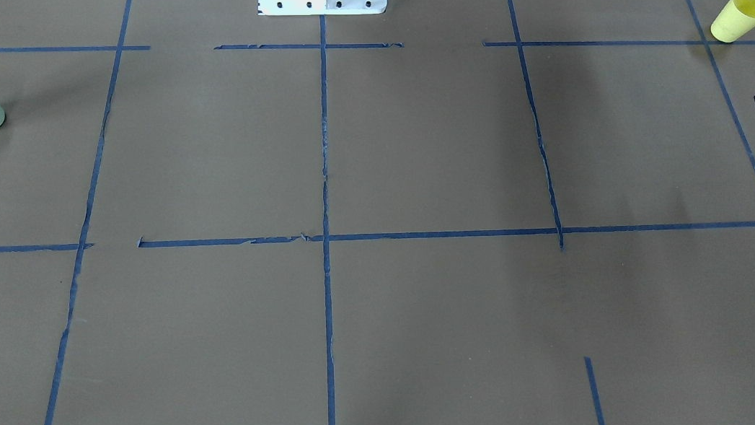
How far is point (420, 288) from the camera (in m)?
0.809
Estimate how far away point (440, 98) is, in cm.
96.3
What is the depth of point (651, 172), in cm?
91.8
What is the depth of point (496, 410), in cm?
74.0
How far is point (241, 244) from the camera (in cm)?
82.2
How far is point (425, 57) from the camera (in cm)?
100.0
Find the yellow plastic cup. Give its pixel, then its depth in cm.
(745, 10), 99.8 cm
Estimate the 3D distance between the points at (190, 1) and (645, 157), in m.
0.940
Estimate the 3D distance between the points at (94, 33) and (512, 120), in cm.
83.0
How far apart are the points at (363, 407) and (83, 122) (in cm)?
69.2
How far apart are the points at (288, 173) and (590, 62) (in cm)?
64.7
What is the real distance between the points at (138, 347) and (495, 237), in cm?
59.2
